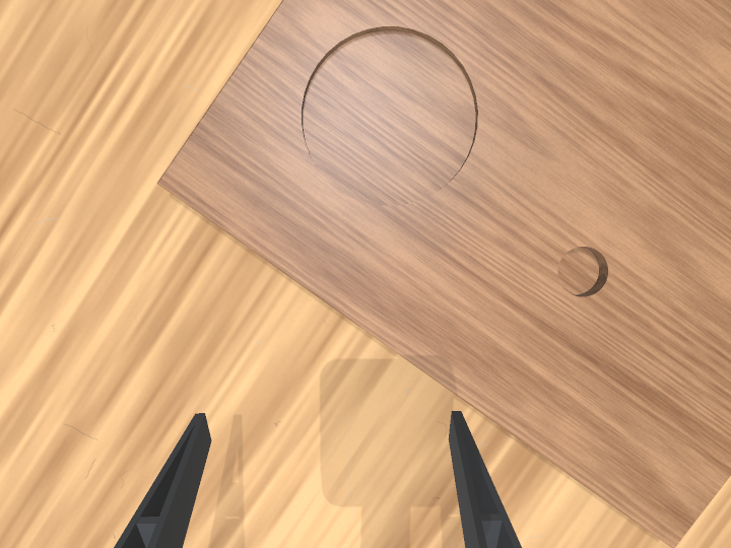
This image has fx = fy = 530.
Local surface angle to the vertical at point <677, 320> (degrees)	90 degrees
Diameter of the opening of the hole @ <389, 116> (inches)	2.1 in
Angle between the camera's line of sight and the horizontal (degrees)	86 degrees
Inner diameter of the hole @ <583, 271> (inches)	0.6 in
